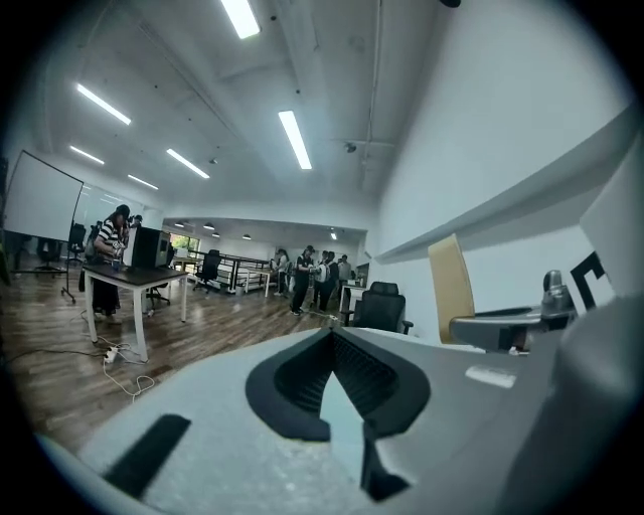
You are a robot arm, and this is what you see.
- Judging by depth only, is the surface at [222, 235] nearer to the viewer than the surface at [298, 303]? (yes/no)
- No.
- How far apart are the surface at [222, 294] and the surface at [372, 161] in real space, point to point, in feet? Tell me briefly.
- About 14.4 feet, straight-line.
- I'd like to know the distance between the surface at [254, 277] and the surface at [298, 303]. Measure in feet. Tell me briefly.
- I get 7.1 feet.
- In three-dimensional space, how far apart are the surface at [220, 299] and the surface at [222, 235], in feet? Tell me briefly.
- Around 10.4 feet, point to point.
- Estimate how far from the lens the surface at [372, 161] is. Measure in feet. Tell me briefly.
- Approximately 7.9 feet.
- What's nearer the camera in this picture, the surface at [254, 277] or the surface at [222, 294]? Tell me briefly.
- The surface at [222, 294] is nearer the lens.
